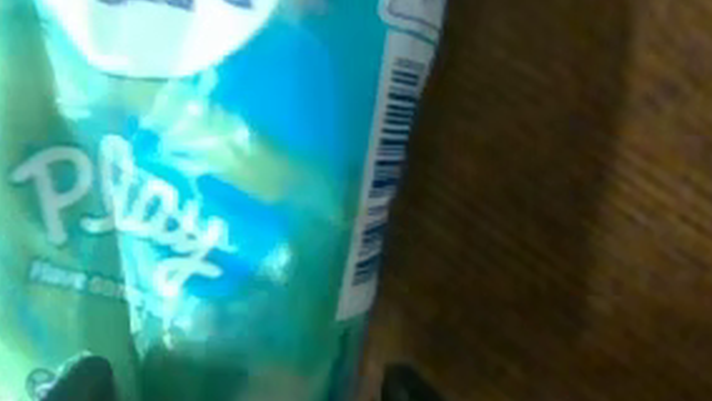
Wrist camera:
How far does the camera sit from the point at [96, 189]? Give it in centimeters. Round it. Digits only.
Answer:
10
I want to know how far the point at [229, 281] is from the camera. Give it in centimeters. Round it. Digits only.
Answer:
9
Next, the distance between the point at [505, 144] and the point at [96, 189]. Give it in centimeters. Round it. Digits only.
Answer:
5
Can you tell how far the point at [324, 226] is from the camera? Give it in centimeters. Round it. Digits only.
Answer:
9
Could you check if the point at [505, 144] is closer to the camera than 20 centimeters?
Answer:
Yes
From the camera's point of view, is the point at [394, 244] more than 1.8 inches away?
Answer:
Yes
